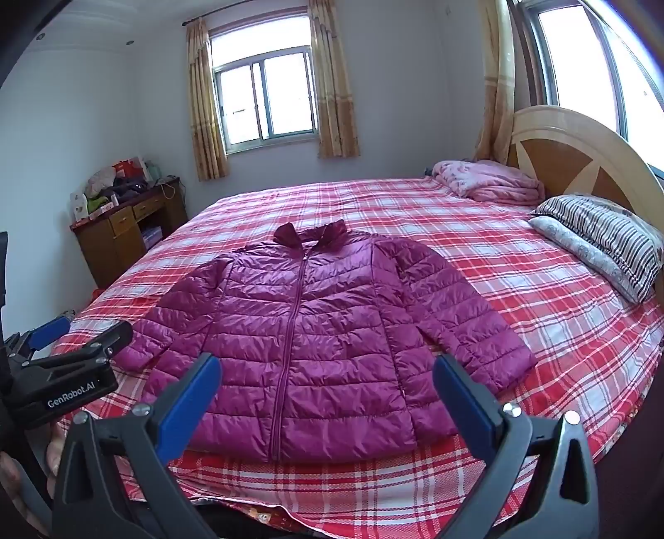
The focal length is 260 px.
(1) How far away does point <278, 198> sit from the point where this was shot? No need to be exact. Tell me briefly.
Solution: The depth of point <278, 198> is 128 cm.
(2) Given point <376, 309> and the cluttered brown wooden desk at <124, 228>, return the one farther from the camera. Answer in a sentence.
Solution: In terms of distance to the camera, between point <376, 309> and the cluttered brown wooden desk at <124, 228> the larger belongs to the cluttered brown wooden desk at <124, 228>.
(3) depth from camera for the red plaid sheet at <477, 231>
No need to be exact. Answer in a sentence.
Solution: The range from the camera to the red plaid sheet at <477, 231> is 70 cm.
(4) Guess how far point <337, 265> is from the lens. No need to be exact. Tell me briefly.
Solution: Looking through the camera, point <337, 265> is about 53 cm away.
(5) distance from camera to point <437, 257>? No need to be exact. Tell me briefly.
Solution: Point <437, 257> appears at a camera distance of 51 cm.
